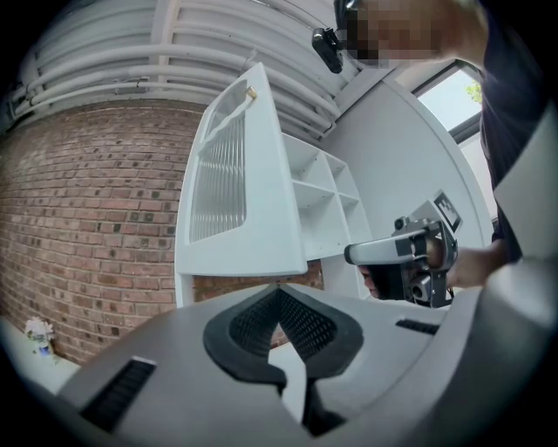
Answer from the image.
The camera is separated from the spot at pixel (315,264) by 86 centimetres.
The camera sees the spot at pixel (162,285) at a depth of 42 centimetres.
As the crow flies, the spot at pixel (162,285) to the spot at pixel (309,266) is 81 centimetres.
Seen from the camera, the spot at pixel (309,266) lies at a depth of 83 centimetres.
